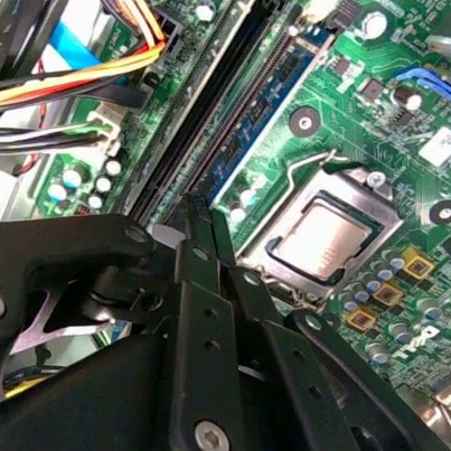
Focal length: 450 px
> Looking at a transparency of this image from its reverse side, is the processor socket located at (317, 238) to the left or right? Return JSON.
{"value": "left"}
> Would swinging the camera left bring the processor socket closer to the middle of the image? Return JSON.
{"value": "no"}
